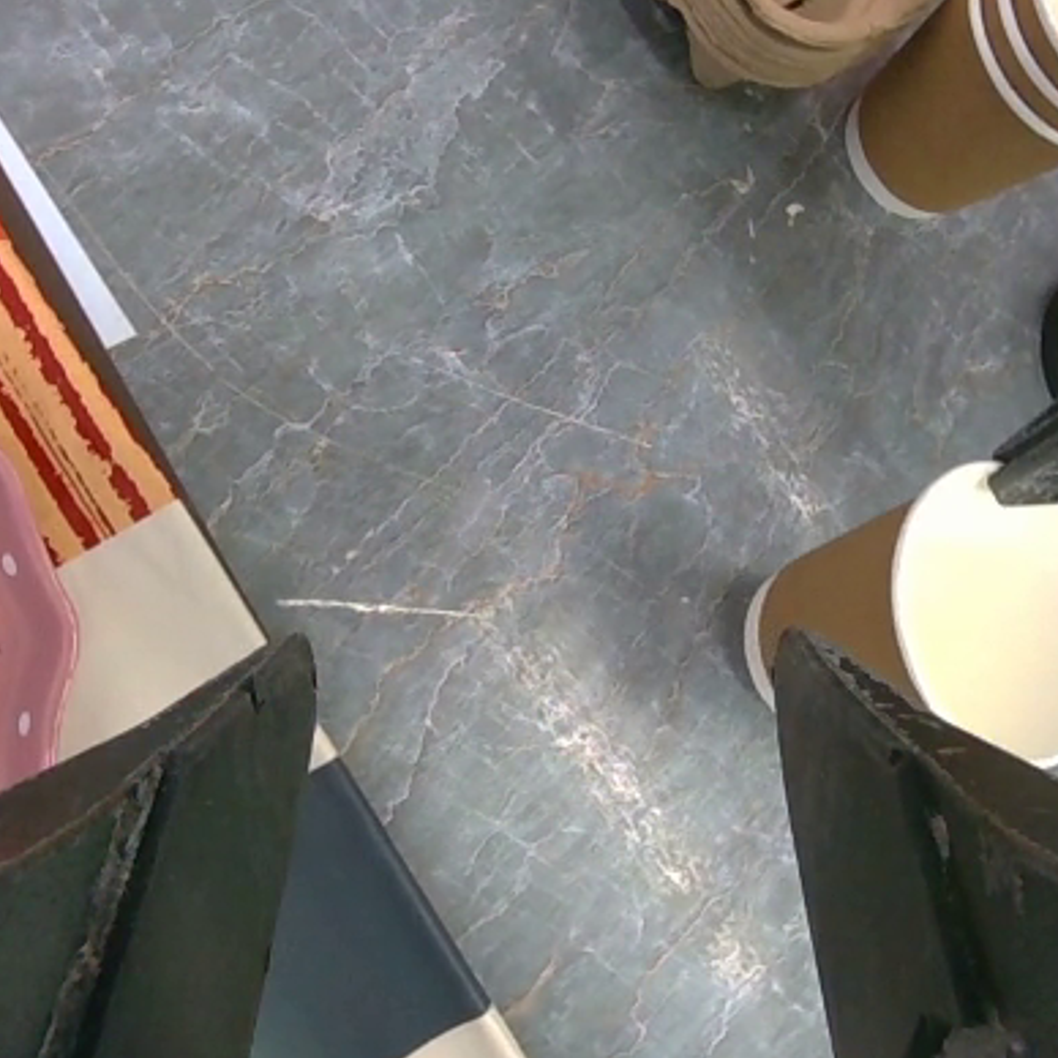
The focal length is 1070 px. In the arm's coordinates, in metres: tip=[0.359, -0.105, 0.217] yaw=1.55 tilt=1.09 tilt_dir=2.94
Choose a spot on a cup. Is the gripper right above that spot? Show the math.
Cup: at (1002, 612)
Going straight down, the gripper lands at: (347, 688)
Gap right in the image ≈ 0.178 m
Gap up in the image ≈ 0.020 m
Image right, in the arm's axes = (cos(yaw), sin(yaw)) = (cos(1.55), sin(1.55)) = (0.021, 1.000)
Image up, in the arm's axes = (-sin(yaw), cos(yaw)) = (-1.000, 0.021)
Move = gap right × image right + gap up × image up = 0.178 × (0.021, 1.000) + 0.020 × (-1.000, 0.021) = (-0.016, 0.178) m
New position = tip + move = (0.359, -0.105) + (-0.016, 0.178) = (0.343, 0.073) m
Distance to move = √((-0.016)² + 0.178²) = 0.179 m
Lined up (within 0.02 m)? 0.179 ≥ 0.02, so no
